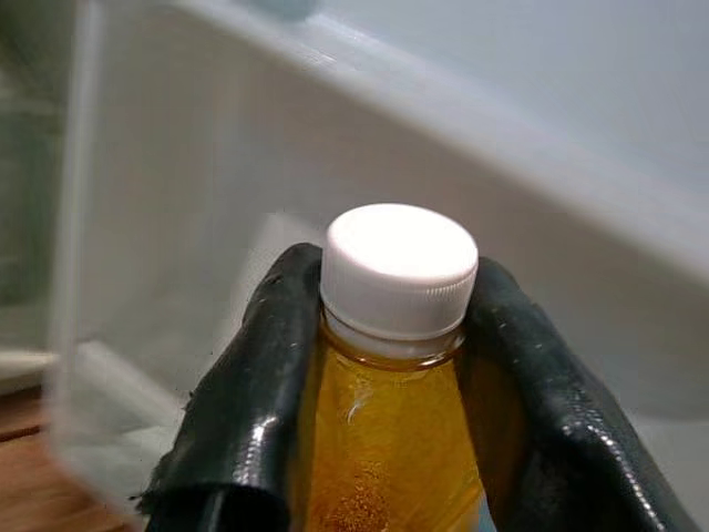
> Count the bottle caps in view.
One bottle cap
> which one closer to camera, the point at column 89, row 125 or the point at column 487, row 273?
the point at column 487, row 273
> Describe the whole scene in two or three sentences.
Two glossy black gripper fingers hold a clear bottle of amber-coloured liquid with a ridged white cap. Behind it is a blurry, pale surface that looks like a translucent plastic container. A bit of reddish-brown wood-like surface shows in the lower left corner.
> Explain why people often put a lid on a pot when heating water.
A lid traps heat and steam, so the water comes to the boil faster and uses less energy.
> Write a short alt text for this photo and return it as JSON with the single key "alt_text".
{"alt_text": "Two black gripper fingers holding a clear bottle of amber liquid with a white cap, with pale translucent plastic behind it"}
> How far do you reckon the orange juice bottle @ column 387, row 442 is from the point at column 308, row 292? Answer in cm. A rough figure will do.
3 cm
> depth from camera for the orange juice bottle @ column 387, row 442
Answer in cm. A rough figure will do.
9 cm
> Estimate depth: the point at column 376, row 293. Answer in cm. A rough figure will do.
7 cm
